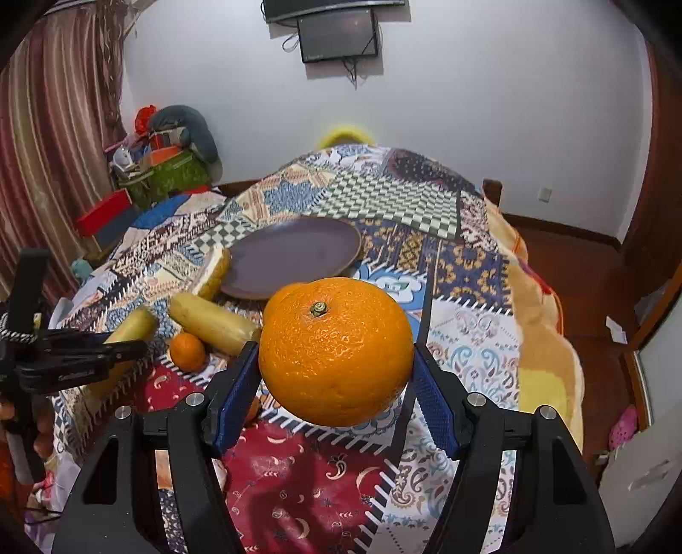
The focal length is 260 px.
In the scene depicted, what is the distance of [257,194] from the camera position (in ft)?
1.709

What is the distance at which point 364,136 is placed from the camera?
129.7 centimetres

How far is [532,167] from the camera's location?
1106 mm

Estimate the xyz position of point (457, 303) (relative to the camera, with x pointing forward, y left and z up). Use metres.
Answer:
(0.261, -0.133, -0.022)

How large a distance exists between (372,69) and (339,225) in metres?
1.224

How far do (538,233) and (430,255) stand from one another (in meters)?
1.585

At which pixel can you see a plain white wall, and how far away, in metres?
[469, 106], 1.019 metres

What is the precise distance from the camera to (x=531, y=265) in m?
1.120

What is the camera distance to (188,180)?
1.452 m

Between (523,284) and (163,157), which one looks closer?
(523,284)

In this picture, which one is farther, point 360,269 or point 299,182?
point 299,182

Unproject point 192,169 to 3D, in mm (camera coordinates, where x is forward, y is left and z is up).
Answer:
(1460, 939, 754)

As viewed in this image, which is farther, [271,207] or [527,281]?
[271,207]

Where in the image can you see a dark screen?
[338,36]

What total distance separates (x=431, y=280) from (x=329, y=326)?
0.229 metres

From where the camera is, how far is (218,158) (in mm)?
1565

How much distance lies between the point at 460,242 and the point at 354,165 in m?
0.328

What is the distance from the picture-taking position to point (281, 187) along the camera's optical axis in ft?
1.791

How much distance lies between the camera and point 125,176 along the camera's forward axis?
1.268 metres
